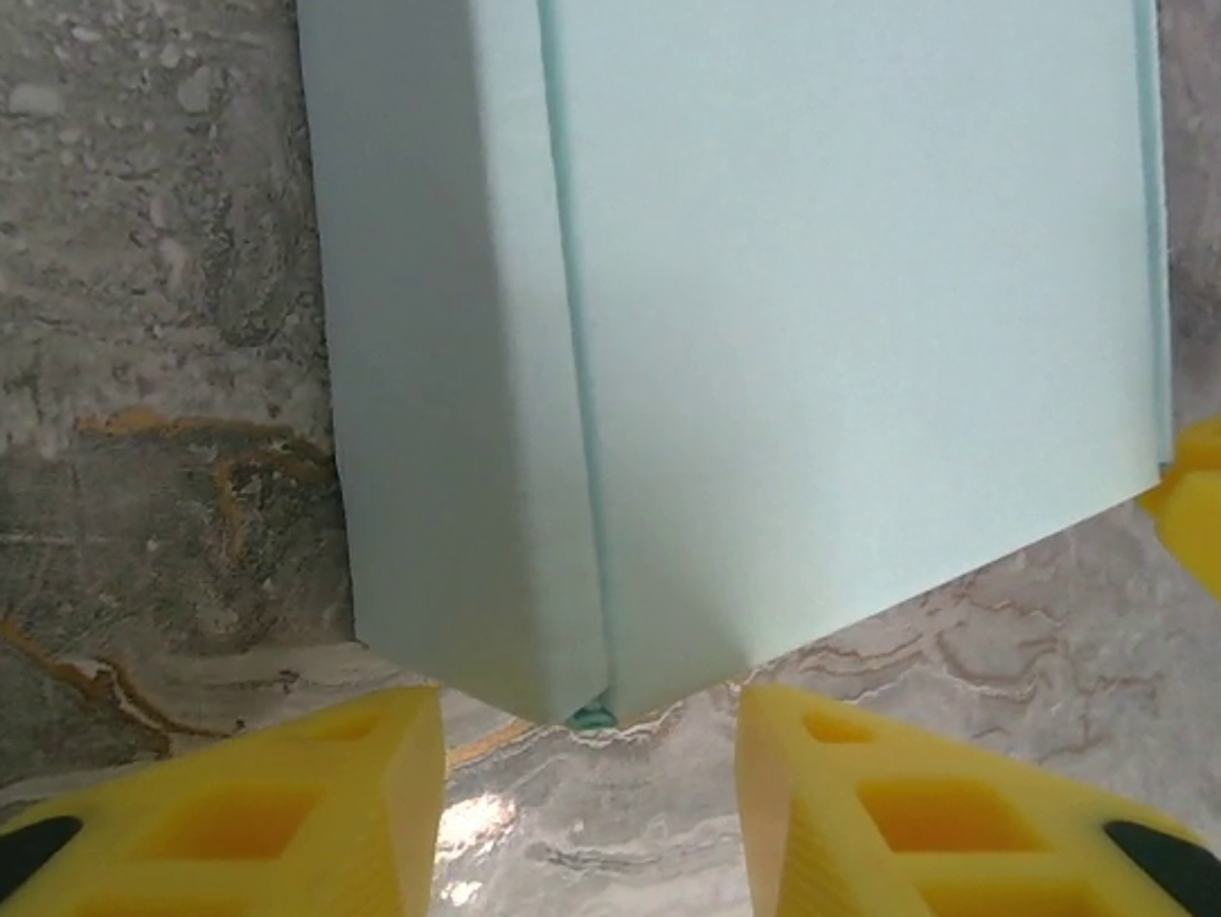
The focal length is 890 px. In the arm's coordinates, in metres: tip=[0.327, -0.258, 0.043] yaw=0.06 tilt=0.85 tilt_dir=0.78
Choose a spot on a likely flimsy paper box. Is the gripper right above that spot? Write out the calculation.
Likely flimsy paper box: pixel (742, 210)
Spot straight below the gripper: (450, 686)
Offset right in the picture ~ 0.009 m
Offset up in the picture ~ 0.055 m
Picture right, in the arm's axes = (cos(yaw), sin(yaw)) = (cos(0.06), sin(0.06)) = (0.998, 0.060)
Picture up, in the arm's axes = (-sin(yaw), cos(yaw)) = (-0.060, 0.998)
Move = offset right * picture right + offset up * picture up = 0.009 * (0.998, 0.060) + 0.055 * (-0.060, 0.998) = (0.006, 0.055) m
New position = tip + move = (0.327, -0.258) + (0.006, 0.055) = (0.333, -0.203) m
Length of the move = sqrt(0.006**2 + 0.055**2) = 0.055 m
Lined up (within 0.02 m)? 0.055 >= 0.02, so no
